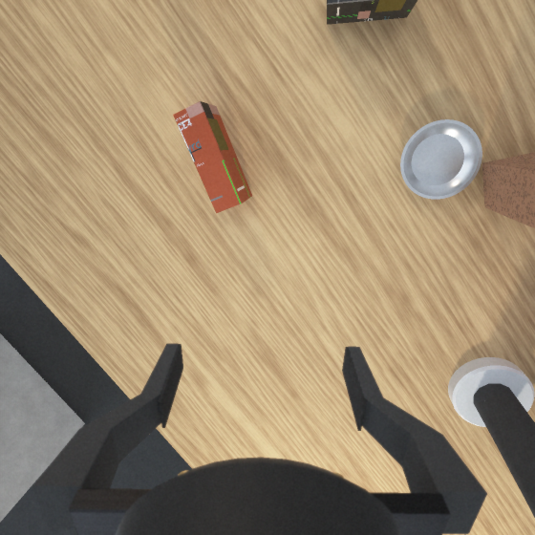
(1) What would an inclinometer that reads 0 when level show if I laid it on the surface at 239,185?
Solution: ~89 degrees.
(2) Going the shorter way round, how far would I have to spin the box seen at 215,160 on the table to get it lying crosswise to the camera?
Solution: ~68 degrees.
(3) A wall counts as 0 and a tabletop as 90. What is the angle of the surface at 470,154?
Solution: ~49 degrees.
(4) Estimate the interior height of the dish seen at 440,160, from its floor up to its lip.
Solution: ~1 centimetre.
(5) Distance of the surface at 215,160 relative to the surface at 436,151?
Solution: ~22 centimetres.
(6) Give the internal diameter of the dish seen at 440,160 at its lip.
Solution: ~7 centimetres.
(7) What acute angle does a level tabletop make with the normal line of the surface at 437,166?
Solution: ~90 degrees.
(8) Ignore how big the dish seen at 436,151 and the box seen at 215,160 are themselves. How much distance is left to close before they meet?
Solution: ~16 centimetres.
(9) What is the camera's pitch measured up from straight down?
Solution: ~21 degrees.
